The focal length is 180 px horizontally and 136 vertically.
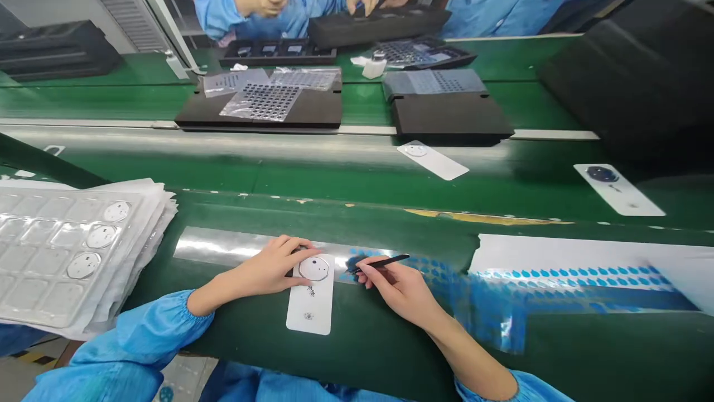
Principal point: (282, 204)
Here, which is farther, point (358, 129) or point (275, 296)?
point (358, 129)

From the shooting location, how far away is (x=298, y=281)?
30.5cm

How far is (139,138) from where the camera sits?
577 millimetres

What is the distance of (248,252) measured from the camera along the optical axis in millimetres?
368

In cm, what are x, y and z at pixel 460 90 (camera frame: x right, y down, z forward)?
(52.5, -44.6, 52.4)

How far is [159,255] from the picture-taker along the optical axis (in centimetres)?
38.5

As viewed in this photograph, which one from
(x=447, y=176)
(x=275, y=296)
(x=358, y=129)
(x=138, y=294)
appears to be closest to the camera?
(x=275, y=296)

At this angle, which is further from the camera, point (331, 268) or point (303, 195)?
point (303, 195)

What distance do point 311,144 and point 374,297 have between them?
494mm

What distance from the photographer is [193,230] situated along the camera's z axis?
0.406 meters

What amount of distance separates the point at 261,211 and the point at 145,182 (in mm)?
264

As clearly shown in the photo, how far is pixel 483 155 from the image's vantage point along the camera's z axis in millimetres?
454

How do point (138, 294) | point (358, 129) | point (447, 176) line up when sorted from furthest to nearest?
point (358, 129) → point (447, 176) → point (138, 294)

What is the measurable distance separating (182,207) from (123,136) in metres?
0.444

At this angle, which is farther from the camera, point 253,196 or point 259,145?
point 259,145

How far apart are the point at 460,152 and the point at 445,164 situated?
79 mm

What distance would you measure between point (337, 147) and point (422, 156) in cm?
21.8

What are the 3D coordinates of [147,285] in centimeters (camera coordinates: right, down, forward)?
(-27.6, 21.8, 36.2)

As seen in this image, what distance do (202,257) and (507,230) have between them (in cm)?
62.5

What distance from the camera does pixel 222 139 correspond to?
21.60 inches

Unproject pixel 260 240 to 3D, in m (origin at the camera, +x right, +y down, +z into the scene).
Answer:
(-0.048, 0.102, 0.382)

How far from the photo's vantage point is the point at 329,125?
20.27 inches

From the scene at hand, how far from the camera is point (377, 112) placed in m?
0.626
